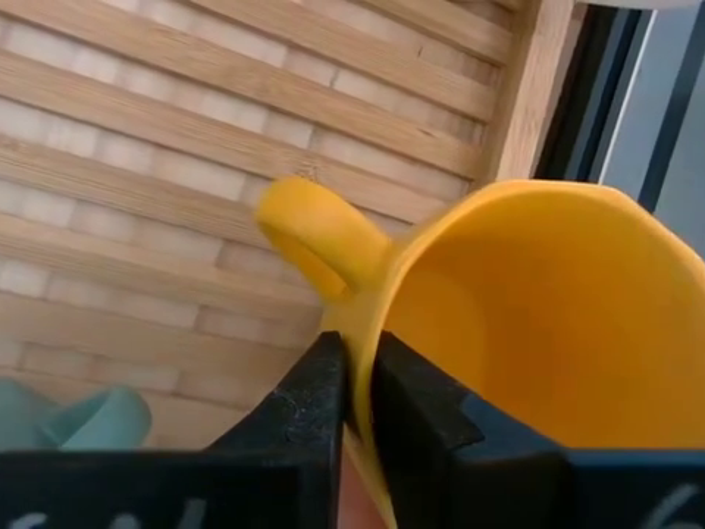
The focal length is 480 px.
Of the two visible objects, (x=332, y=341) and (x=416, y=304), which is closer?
(x=332, y=341)

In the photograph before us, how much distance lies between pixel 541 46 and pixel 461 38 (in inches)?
1.34

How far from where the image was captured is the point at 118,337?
16.1 cm

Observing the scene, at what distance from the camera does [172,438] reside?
0.560ft

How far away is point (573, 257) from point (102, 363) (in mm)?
152

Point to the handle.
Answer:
[304, 243]

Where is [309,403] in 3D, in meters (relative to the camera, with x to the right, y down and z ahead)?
(-0.007, 0.021, 0.070)

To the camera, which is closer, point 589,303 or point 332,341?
point 332,341

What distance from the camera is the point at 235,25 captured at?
173mm

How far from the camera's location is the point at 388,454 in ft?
0.295

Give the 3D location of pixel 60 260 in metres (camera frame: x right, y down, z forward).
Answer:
(-0.098, -0.001, 0.153)

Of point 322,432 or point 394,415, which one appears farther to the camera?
point 394,415

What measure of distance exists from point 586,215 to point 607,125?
144 mm

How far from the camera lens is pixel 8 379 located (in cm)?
15.1

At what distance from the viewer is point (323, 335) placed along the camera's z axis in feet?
0.346

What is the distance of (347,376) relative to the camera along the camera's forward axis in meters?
0.092

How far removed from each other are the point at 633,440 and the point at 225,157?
151 mm

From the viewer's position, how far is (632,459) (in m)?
0.037

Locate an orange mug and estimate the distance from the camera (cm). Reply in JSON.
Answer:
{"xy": [554, 324], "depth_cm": 14.1}
